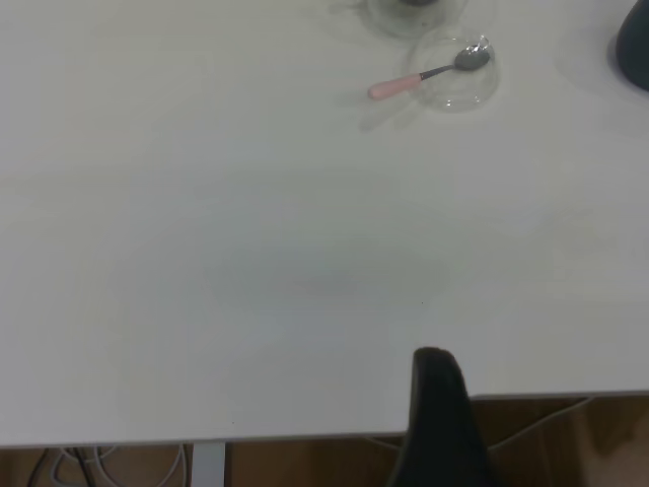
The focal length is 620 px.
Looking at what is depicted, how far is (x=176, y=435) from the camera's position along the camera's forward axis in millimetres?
448

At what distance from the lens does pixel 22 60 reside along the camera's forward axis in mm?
584

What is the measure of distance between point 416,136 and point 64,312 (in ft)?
1.07

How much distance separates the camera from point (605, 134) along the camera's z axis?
21.98 inches

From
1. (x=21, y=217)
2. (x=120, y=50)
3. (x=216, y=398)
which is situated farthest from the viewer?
(x=120, y=50)

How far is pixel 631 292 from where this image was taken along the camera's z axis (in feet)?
1.63

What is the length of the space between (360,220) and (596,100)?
251mm

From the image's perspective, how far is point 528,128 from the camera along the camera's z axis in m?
0.56

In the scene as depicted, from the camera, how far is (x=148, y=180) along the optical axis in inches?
20.96

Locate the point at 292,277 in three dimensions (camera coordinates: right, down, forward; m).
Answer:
(-0.031, 0.022, 0.497)

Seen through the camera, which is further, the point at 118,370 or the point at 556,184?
the point at 556,184

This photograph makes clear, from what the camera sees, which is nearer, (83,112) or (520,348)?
(520,348)

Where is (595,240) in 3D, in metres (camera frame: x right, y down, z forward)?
(0.217, -0.008, 0.515)

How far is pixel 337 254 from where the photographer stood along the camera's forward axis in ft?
1.66

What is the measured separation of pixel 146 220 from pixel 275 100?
0.528ft

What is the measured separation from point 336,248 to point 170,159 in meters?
0.17

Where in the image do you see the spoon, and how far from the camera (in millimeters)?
(416,79), 574 millimeters

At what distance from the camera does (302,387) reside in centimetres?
46.2
